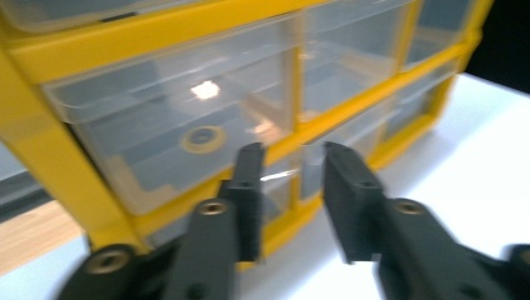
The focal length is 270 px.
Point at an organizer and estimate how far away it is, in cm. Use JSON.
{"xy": [338, 61], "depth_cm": 19.0}
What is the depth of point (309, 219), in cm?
27.1
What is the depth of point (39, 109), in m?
0.088
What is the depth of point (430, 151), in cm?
34.5
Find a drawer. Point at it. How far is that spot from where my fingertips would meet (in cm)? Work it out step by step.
Where the fingertips would meet: pixel (288, 167), depth ≈ 11.4 cm
Drawer: pixel (164, 111), depth ≈ 12.4 cm
Ahead = object depth − fingertip depth = 12.4 − 11.4 = 1.0 cm
Right of the fingertips ≈ -5.6 cm
Down from the fingertips ≈ -2.5 cm
Straight-line distance = √(ahead² + right² + down²) = √(1.0² + (-5.6)² + (-2.5)²) = 6.2 cm
